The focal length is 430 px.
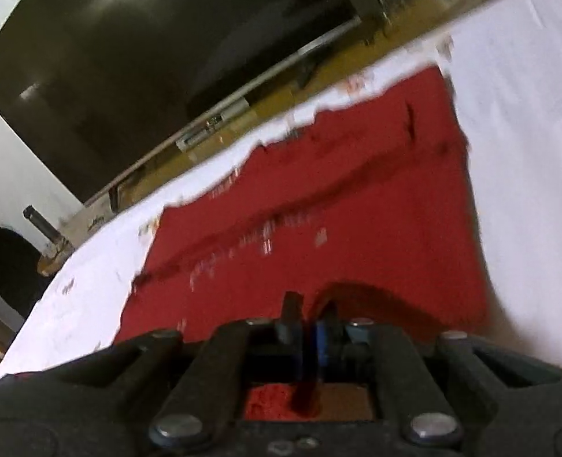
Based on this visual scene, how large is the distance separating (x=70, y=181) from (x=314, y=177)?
4.272 ft

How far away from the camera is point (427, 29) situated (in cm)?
83.4

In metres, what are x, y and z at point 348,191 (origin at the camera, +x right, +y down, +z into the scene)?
(0.065, -0.036, 0.413)

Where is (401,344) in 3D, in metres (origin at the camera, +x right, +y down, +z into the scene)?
(0.026, 0.026, 0.091)

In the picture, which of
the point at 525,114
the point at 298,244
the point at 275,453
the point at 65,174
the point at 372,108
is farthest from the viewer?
the point at 65,174

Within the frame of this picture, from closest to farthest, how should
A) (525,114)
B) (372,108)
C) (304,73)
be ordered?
(525,114) → (372,108) → (304,73)

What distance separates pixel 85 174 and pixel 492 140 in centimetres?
142.2

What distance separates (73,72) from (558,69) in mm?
1281

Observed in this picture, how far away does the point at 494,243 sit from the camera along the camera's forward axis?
10.40 inches

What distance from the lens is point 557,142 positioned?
283 mm

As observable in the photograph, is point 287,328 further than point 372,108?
No

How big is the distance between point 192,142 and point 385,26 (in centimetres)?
66.2

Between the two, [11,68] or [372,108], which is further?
[11,68]

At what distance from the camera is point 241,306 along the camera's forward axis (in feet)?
1.269

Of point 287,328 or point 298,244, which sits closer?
point 287,328

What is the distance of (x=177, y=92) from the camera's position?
118.5 cm

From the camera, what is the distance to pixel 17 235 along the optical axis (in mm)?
2144

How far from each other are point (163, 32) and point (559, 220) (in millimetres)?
1099

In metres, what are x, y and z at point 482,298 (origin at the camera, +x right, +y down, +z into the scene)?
(0.118, 0.043, 0.233)

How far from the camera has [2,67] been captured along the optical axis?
117.2cm

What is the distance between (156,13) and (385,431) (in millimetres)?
1192

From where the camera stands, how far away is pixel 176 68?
113.3 cm

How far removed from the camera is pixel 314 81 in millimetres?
1019
